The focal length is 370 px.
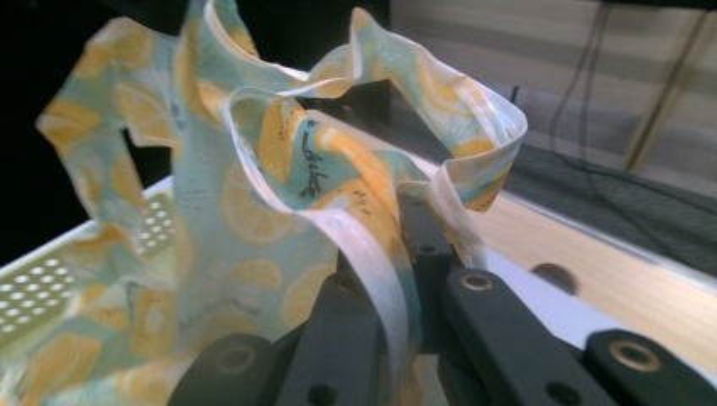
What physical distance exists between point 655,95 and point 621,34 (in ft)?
0.74

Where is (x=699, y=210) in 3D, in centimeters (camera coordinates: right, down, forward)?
(110.8, 2.6, 118.5)

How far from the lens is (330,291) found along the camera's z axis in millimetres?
72

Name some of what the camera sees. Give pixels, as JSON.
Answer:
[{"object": "garment", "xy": [254, 195]}]

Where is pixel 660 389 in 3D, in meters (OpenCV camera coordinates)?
(0.040, 0.025, 0.048)

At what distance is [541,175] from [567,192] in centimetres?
11.6

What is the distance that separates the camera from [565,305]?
357 mm

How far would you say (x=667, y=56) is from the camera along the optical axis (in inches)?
42.82

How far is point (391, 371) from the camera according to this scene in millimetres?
75

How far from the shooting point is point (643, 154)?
1.30 metres

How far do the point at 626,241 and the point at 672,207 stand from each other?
23.2 cm

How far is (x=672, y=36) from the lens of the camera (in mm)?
1057

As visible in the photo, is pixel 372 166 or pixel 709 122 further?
pixel 709 122

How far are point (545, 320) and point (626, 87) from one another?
121.6 centimetres

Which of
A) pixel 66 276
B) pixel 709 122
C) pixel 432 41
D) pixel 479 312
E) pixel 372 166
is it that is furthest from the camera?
pixel 432 41

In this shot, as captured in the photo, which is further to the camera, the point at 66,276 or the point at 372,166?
the point at 66,276

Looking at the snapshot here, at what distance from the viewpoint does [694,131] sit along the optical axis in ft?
3.97

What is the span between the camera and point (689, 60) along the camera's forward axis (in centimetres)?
106.2
